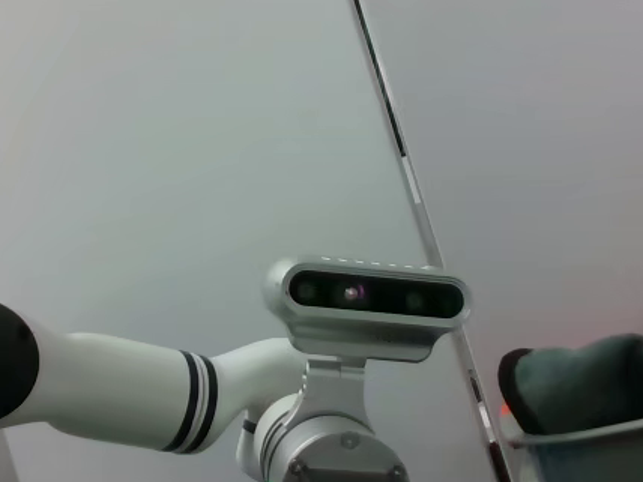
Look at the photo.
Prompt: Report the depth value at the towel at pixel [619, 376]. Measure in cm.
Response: 45.9 centimetres, roughly.

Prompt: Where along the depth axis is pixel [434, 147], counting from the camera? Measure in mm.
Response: 689 millimetres, roughly.

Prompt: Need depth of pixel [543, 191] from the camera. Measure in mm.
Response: 681 millimetres or so.

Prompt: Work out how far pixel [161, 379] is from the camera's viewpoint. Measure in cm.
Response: About 51.7 centimetres from the camera.

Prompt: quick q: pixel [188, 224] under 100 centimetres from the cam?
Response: yes

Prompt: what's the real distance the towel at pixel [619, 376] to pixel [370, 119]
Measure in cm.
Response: roughly 30.5 centimetres

